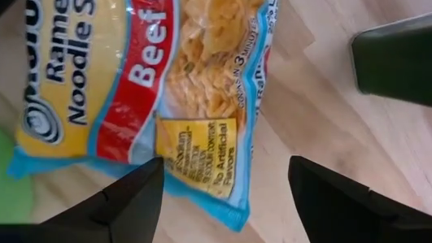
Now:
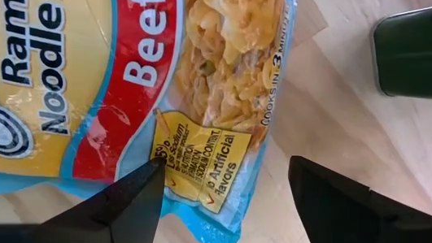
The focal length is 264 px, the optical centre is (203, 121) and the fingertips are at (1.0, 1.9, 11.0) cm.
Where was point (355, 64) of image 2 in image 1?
[338, 70]
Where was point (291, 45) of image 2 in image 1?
[284, 56]
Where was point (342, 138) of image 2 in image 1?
[331, 130]
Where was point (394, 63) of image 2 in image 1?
[370, 68]
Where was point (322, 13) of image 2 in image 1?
[310, 30]
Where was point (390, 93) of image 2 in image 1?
[366, 92]
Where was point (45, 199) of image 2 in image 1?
[76, 180]
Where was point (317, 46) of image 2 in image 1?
[307, 57]
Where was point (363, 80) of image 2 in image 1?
[345, 83]
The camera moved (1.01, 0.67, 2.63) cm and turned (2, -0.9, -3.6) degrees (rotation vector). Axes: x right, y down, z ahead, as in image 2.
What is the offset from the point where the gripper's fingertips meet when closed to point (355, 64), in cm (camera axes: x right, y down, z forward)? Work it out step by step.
Same point in image 1: (338, 70)
Lens distortion: small
Without the rotation = (338, 70) rotated by (-2, 0.9, 3.6) degrees = (345, 88)
Shift in y = 88 - 64 = 24 px
Pixels from centre = 88 - 121 = -33 px
Depth = (focal length · move down - pixels from centre · move ahead) / shift = (264 · 0.67 - (-33) · 2.63) / 24 = (176.88 - (-86.79)) / 24 = 263.67 / 24 = 11.0 cm
Right of the camera = (x - centre x) · depth / focal length = (355 - 203) · 11.0 / 264 = 6.3 cm
Down from the camera = (y - centre y) · depth / focal length = (64 - 121) · 11.0 / 264 = -2.4 cm
Offset = (right, down, depth) - fingertips = (6.3, -2.4, 11.0) - (1.0, 1.9, 11.0) = (5.3, -4.3, 0.0) cm
Between the fingers? no
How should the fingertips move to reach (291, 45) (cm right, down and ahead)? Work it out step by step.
Same point in image 1: (284, 56)
Lens distortion: small
Without the rotation = (284, 56) rotated by (-2, 0.9, 3.6) degrees = (292, 71)
Shift in y = 71 - 45 = 26 px
Pixels from centre = 71 - 121 = -50 px
Depth = (focal length · move down - pixels from centre · move ahead) / shift = (264 · 0.67 - (-50) · 2.63) / 26 = (176.88 - (-131.5)) / 26 = 308.38 / 26 = 11.9 cm
Right of the camera = (x - centre x) · depth / focal length = (291 - 203) · 11.9 / 264 = 4.0 cm
Down from the camera = (y - centre y) · depth / focal length = (45 - 121) · 11.9 / 264 = -3.4 cm
Offset = (right, down, depth) - fingertips = (4.0, -3.4, 11.9) - (1.0, 1.9, 11.0) = (3.0, -5.3, 0.9) cm
Between the fingers? no
